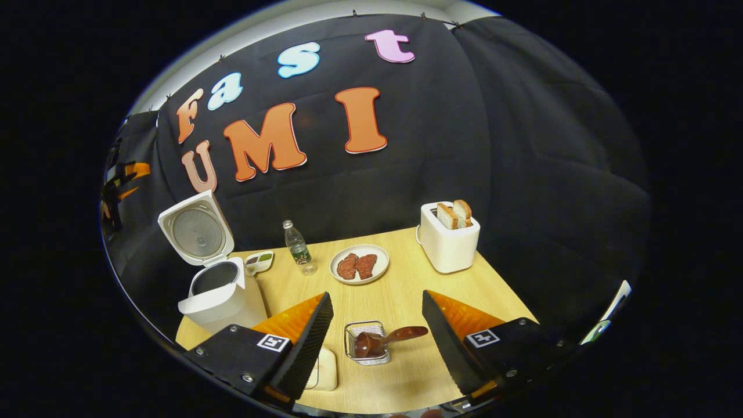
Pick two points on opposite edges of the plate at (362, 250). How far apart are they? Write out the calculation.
True size ~ 20.6 cm
Opposite edges: (330, 270), (389, 258)
Size in the image = sqrt((389 - 330)**2 + (270 - 258)**2) = 60 px
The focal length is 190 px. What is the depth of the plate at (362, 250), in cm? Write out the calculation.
Distance = focal length * true size / size in the image = 190 * 20.6 / 60 = 65.2 cm
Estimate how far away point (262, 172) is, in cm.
69.4
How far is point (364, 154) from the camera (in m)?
0.706
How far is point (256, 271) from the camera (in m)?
0.645
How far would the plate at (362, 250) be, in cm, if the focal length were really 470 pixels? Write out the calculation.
Distance = focal length * true size / size in the image = 470 * 20.6 / 60 = 161.4 cm
